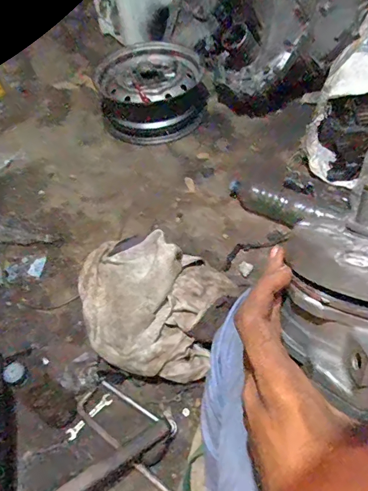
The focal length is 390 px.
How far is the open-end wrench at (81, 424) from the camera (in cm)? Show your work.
Opposite edges: (67, 437), (110, 395)
Real size parallel to the image plane ~ 11.9 cm
Apparent size = sqrt((110 - 67)**2 + (437 - 395)**2) = 60 px
Distance from the camera = focal length * real size / apparent size = 390 * 11.9 / 60 = 77.3 cm
